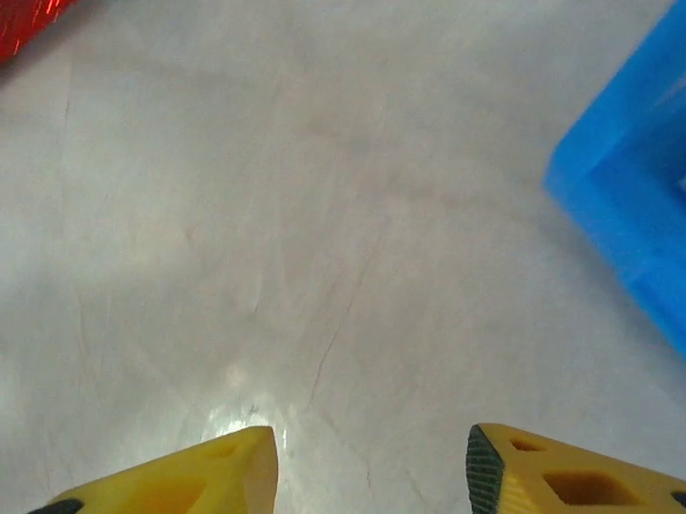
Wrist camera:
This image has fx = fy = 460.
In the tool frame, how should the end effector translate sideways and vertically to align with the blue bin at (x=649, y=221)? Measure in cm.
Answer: You'd move 7.3 cm right and 3.3 cm up.
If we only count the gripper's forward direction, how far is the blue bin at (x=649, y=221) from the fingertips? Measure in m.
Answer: 0.046 m or so.
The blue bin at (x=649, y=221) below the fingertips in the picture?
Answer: No.
